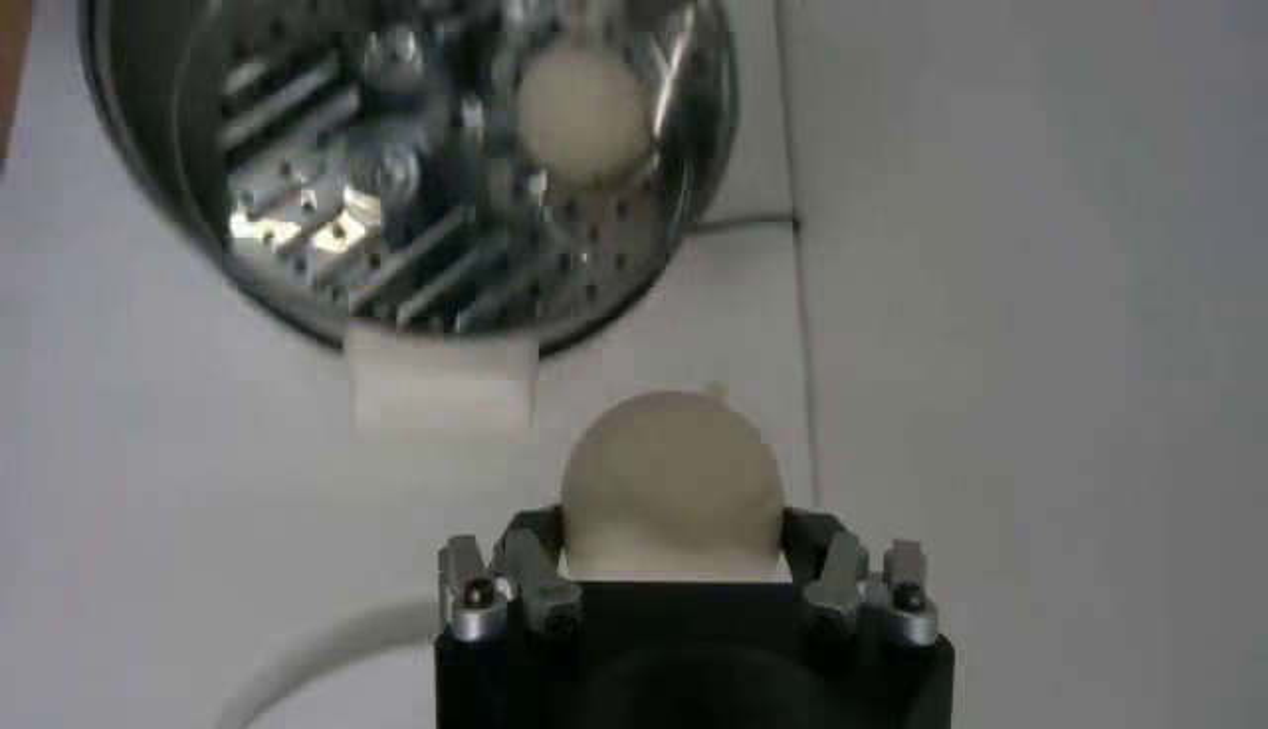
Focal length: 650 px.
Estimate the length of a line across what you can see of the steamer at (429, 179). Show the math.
Actual size ≈ 25.6 cm
Opposite edges: (137, 179), (722, 179)
Size in the image = 722 - 137 = 585 px
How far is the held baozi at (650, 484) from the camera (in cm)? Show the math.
Actual size ≈ 7.7 cm
Opposite edges: (563, 482), (783, 488)
Size in the image = √((783 - 563)² + (488 - 482)²) = 220 px
Distance from the camera = focal length × actual size / size in the image = 650 × 7.7 / 220 = 22.8 cm
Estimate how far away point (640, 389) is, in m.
0.522
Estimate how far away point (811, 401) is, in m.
0.555
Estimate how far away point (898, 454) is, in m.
0.565
